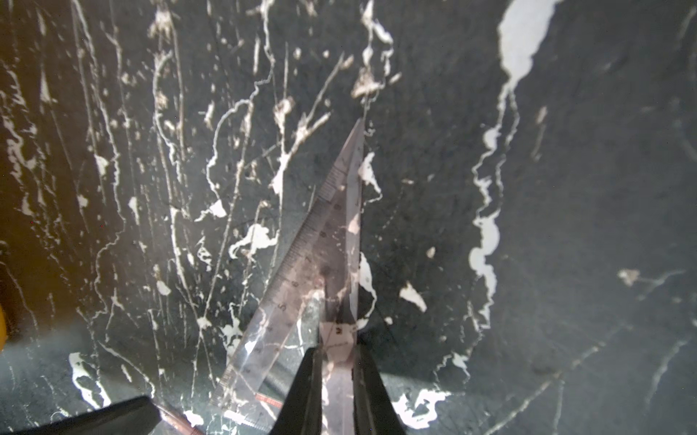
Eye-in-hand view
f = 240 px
> quick q: the spot at pixel [554, 308] farther from cam than the spot at pixel [95, 197]? Return a boolean.
False
> What distance separates the spot at pixel [493, 267] from the camera, in cm? Digits only.
7.7
> In this image, which is closer: the spot at pixel [530, 132] or the spot at pixel [284, 260]?
spot at pixel [530, 132]
> What distance separates the spot at pixel [602, 193] from the camera, in cm? Digits only.
6.5
> Looking at this photo, what's the depth of the spot at pixel [512, 317], in cm? Digits only.
8.0
> dist the spot at pixel [602, 193] to the spot at pixel [554, 308], in cm? Digits only.
3.5
> Estimate, in the real 3D scene, the distance from the spot at pixel [95, 197] to the spot at pixel [284, 260]. Answer in cm. Digits only.
8.5
